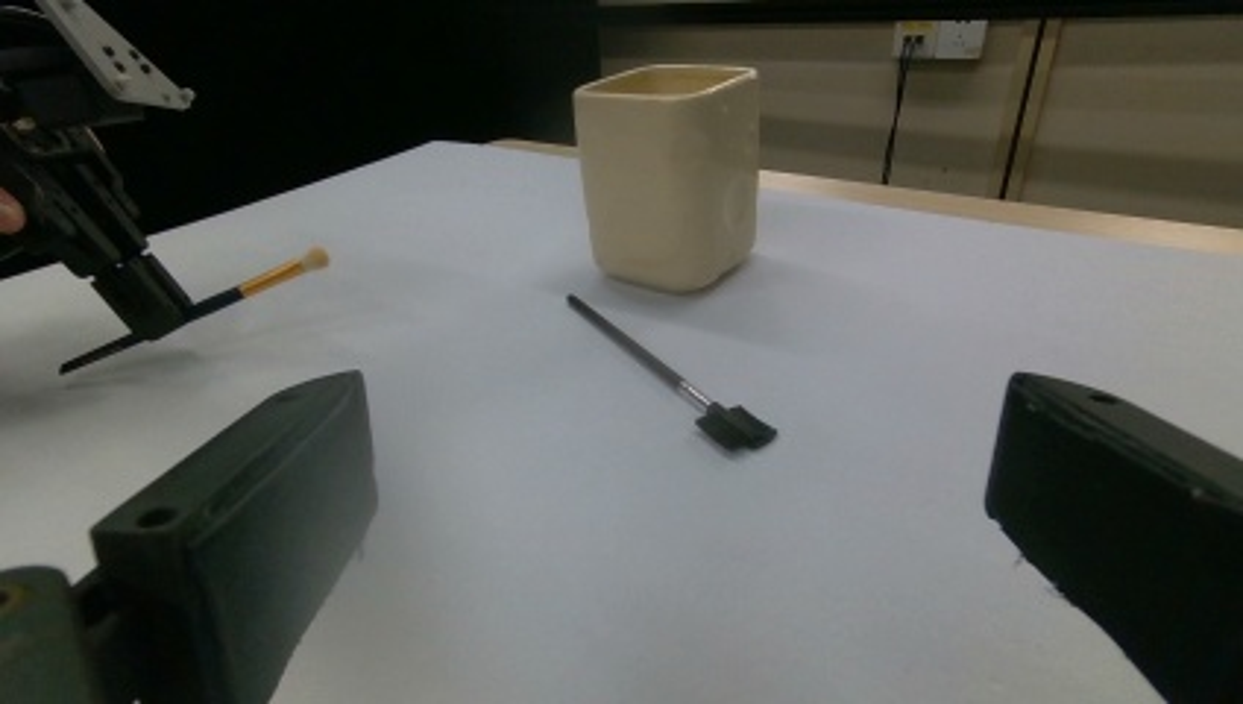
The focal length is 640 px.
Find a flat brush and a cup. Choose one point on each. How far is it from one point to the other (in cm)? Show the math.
Flat brush: at (666, 379), depth ≈ 29.8 cm
Cup: at (669, 174), depth ≈ 32.1 cm
Offset across the image ≈ 10.3 cm
Depth offset = 32.1 − 29.8 = 2.3 cm
Straight-line distance = √(offset across the image² + depth offset²) = √(10.3² + 2.3²) = 10.6 cm
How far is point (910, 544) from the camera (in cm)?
20.7
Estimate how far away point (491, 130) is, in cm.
131.5
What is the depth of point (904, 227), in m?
0.420
